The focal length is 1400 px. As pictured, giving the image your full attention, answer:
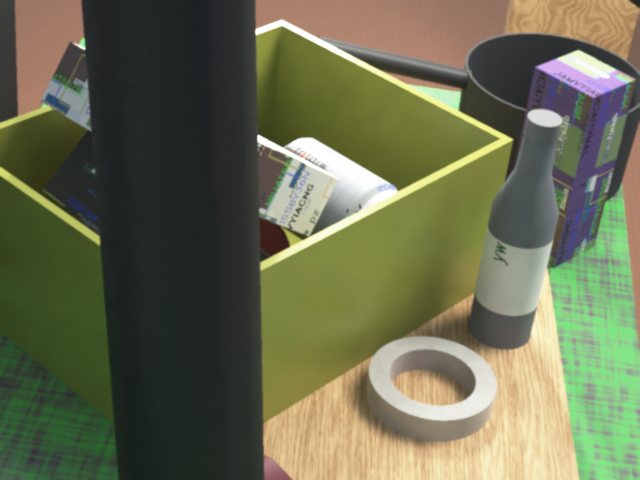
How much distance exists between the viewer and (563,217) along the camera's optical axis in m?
1.385

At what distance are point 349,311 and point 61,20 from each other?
2123 mm

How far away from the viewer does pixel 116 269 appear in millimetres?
712

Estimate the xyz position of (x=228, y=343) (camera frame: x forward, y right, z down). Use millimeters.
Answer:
(729, -48, 54)

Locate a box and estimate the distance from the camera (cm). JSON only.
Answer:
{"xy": [581, 142], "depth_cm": 133.6}

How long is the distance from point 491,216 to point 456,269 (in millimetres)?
90

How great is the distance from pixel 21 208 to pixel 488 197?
430 millimetres

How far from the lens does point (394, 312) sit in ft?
4.160

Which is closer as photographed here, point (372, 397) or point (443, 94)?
point (372, 397)

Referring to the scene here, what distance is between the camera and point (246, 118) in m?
0.687

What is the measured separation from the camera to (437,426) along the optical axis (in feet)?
3.870

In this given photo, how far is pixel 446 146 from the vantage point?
1.335 m

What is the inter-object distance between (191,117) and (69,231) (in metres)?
0.467

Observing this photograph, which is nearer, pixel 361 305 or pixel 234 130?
pixel 234 130

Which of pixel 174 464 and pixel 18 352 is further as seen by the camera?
pixel 18 352

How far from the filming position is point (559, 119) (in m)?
1.196

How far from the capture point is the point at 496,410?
48.42 inches

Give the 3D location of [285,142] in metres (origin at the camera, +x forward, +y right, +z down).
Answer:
(1.496, -0.037, -0.104)
